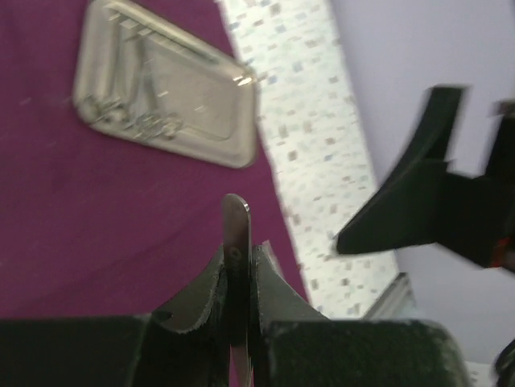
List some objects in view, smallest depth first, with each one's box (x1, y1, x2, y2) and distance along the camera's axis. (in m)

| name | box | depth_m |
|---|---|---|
| purple cloth | [0, 0, 305, 317] | 0.311 |
| metal tray | [73, 0, 257, 168] | 0.368 |

